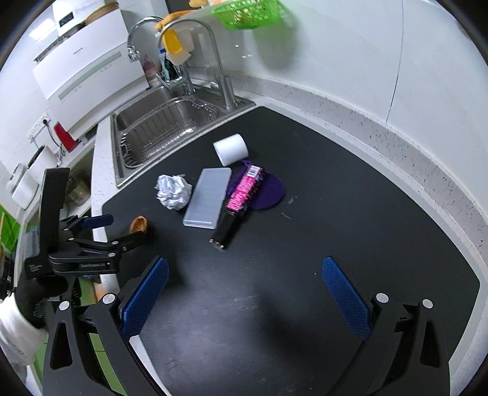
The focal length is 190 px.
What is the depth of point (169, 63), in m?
0.644
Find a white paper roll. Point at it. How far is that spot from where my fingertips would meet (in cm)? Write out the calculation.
Where the fingertips would meet: at (247, 258), depth ~ 12.9 cm
White paper roll: at (231, 149), depth ~ 28.7 cm
Ahead = object depth - fingertip depth = 28.7 - 12.9 = 15.8 cm
Right of the fingertips ~ -2.5 cm
Down from the fingertips ~ -12.9 cm
Straight-line distance = sqrt(ahead**2 + right**2 + down**2) = sqrt(15.8**2 + (-2.5)**2 + (-12.9)**2) = 20.5 cm
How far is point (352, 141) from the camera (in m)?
0.309
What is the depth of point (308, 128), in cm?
34.6
